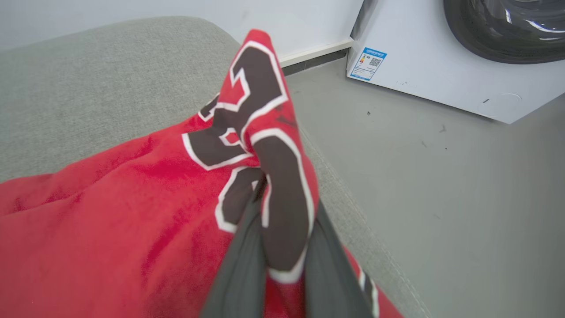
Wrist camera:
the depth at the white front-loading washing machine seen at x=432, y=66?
Estimated at 0.638 m.

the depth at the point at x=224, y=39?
Estimated at 0.262 m.

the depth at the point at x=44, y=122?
Estimated at 0.153 m.

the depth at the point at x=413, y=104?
Estimated at 0.734 m.

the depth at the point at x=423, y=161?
Estimated at 0.631 m.

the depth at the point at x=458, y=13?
Estimated at 0.480 m.

